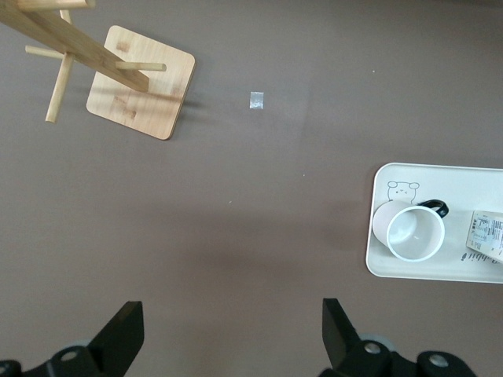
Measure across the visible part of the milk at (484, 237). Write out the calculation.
Actual size: about 7.7 cm
Edge pixels: (484, 211), (484, 254)
Size in pixels = 254 - 211 = 43 px
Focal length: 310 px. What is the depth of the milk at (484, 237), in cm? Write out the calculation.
Distance from the camera = focal length * actual size / size in pixels = 310 * 7.7 / 43 = 55.5 cm
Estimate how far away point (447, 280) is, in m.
0.59
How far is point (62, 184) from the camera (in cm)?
57.7
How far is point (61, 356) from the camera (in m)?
0.10
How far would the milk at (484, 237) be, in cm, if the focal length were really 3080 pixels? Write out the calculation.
Distance from the camera = focal length * actual size / size in pixels = 3080 * 7.7 / 43 = 551.5 cm
